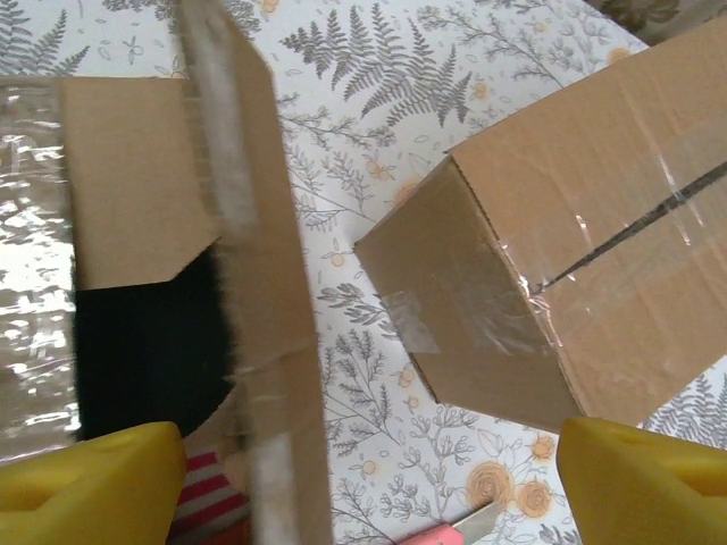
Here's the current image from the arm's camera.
The distance from the camera to pixel (460, 95) exceeds that to pixel (147, 211) by 9.2 inches.
Of pixel (665, 286) and pixel (393, 446), the one nearer the lens is pixel (665, 286).
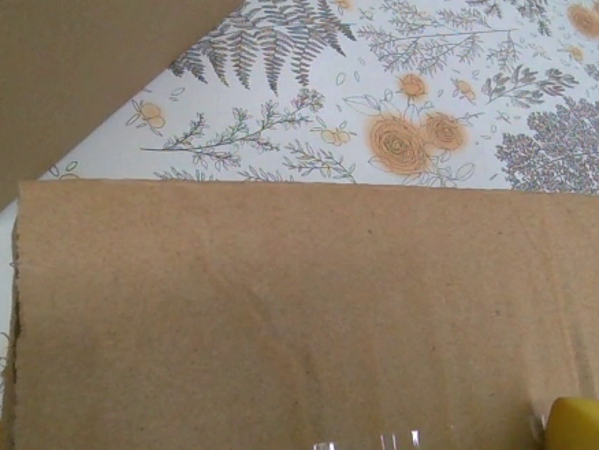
The distance from the camera to pixel (75, 160) exceeds that to pixel (40, 201) by 6.6 inches.
Of pixel (316, 238) and pixel (201, 409), the one nearer the lens is pixel (201, 409).
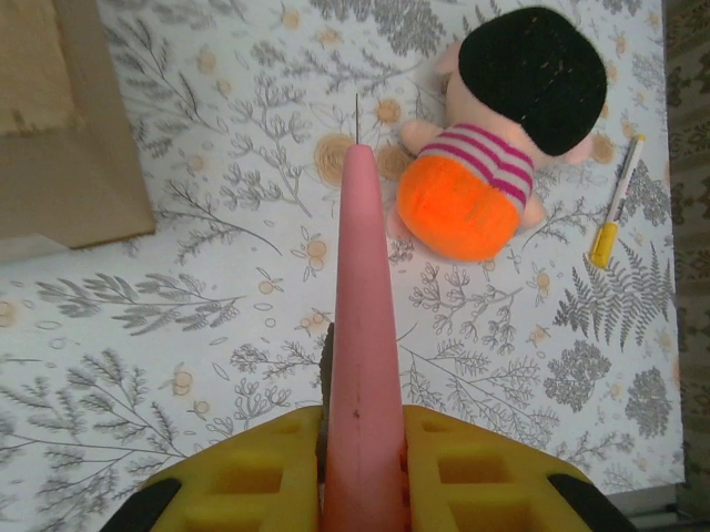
The distance from the camera to pixel (244, 196) exceeds that to pixel (95, 344) by 1.4 inches.
Of pixel (472, 78) and pixel (382, 478), the one nearer the lens is pixel (382, 478).
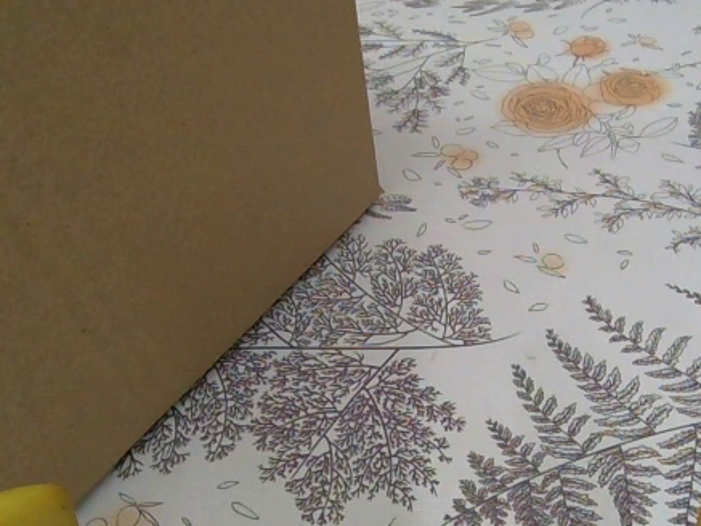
The distance from the camera to pixel (518, 223) exceeds that to pixel (148, 292) by 2.8 inches.
Of pixel (90, 84) and pixel (122, 345), the one nearer the lens is pixel (90, 84).
